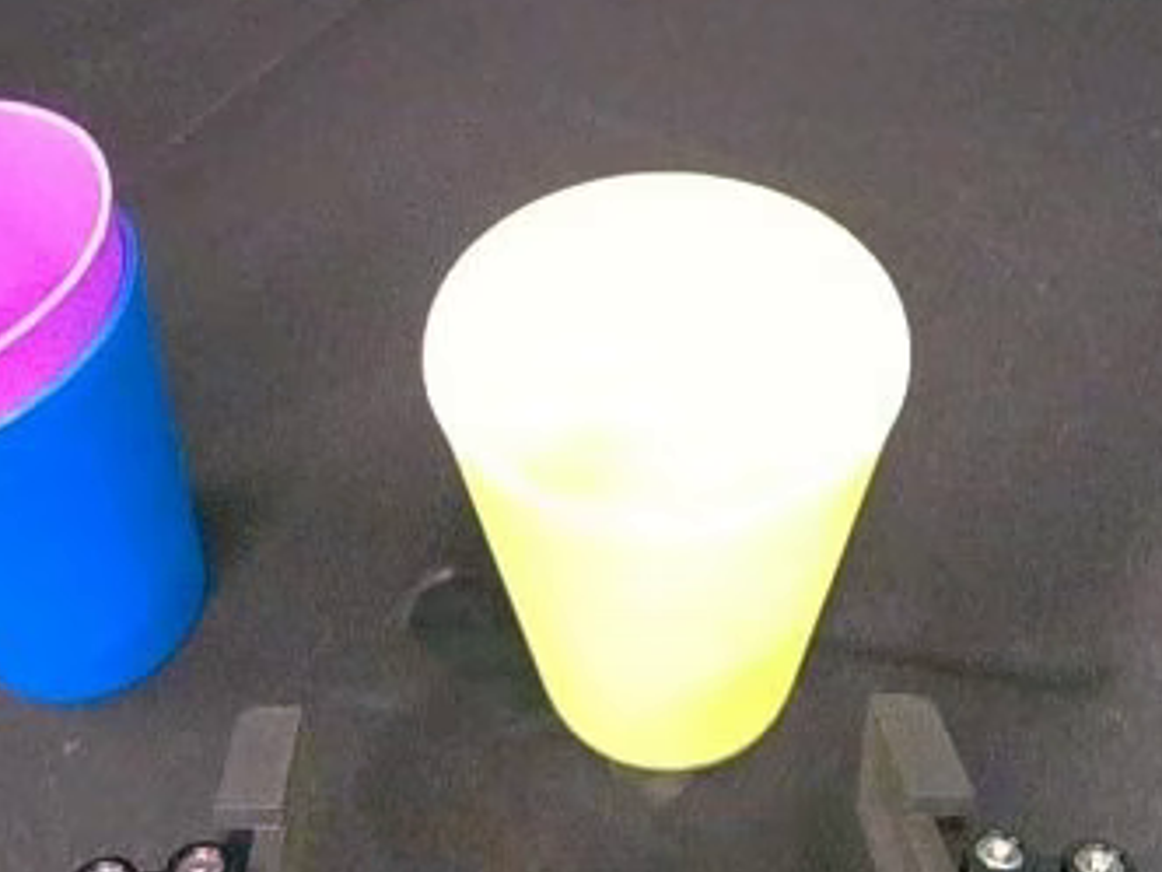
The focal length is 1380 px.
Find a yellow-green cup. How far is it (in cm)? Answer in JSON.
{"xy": [666, 355], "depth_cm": 21.8}
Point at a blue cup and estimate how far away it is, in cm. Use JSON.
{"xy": [36, 537], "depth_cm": 20.4}
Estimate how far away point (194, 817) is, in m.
0.229
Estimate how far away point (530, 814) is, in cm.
22.4
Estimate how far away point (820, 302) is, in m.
0.194
